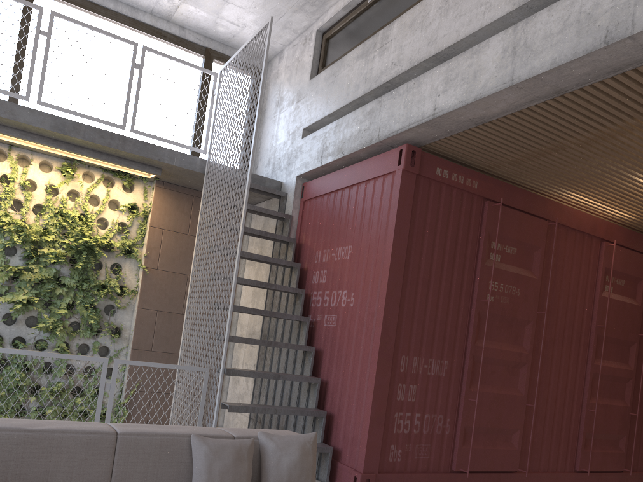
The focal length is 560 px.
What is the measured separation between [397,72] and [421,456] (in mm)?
3465

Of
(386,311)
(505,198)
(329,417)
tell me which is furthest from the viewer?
(505,198)

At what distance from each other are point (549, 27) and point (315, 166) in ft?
9.67

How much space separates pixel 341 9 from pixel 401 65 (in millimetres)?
1694

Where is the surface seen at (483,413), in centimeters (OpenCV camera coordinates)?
(159, 167, 526)

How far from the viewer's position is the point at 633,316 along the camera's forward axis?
6602 millimetres

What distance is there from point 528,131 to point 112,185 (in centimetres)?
487

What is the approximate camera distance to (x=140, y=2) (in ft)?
23.5

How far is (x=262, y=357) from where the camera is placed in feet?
21.2

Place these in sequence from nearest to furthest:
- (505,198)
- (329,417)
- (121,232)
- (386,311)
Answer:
(386,311), (329,417), (505,198), (121,232)

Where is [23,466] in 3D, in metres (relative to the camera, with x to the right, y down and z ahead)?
(-1.35, 1.01, 2.41)

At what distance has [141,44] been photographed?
7306mm

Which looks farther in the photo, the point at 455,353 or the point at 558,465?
the point at 558,465

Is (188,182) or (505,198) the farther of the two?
(188,182)

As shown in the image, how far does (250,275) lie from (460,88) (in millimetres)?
3795

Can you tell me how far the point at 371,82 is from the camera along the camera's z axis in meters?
5.60

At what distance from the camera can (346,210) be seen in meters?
5.73

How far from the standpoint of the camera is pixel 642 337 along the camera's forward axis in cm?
674

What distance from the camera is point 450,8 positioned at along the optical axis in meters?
4.75

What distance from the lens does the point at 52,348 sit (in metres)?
6.35

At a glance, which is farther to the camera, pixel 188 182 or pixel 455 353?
pixel 188 182

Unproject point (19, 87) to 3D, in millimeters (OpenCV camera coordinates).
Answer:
(-3356, -1682, 6520)

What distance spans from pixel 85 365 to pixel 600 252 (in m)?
6.15
